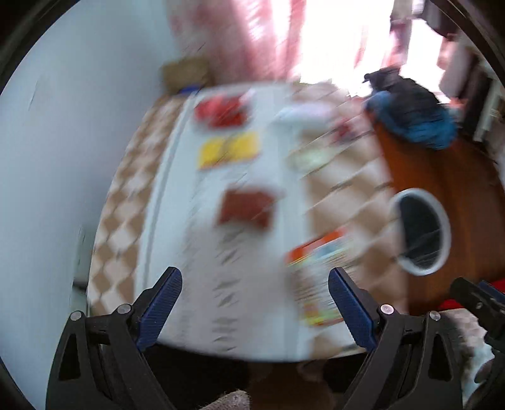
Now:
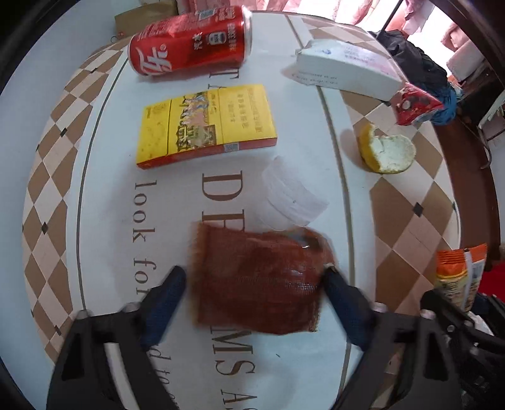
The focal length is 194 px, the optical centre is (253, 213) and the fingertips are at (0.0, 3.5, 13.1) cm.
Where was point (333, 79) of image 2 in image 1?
[294, 125]
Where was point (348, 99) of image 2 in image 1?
[304, 133]
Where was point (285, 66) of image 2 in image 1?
[270, 120]
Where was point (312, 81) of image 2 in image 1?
[283, 128]
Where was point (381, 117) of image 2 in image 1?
[322, 140]
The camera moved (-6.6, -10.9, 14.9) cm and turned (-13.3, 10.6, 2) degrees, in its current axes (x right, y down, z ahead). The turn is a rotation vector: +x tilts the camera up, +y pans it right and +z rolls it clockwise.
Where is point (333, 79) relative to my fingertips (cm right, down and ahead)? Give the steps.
Same point in image 1: (294, 125)
Lens distortion: too large to triangulate
Depth by eye ≈ 13.6 cm
Right of the camera ≈ 7.3 cm
Down from the camera ≈ -12.4 cm
Offset = (right, down, depth) - fingertips = (7.3, -12.4, 13.6) - (0.0, 3.5, 13.1) = (7.3, -15.9, 0.5) cm
If I closed now, would that point be between the fingertips? no
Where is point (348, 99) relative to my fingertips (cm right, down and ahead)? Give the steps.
Same point in image 1: (304, 133)
Lens distortion: too large to triangulate
Depth by eye ≈ 14.9 cm
Right of the camera ≈ 9.4 cm
Down from the camera ≈ -11.3 cm
Offset = (right, down, depth) - fingertips = (9.4, -11.3, 14.9) - (0.0, 3.5, 13.1) = (9.4, -14.8, 1.8) cm
If I closed now, would that point be between the fingertips? no
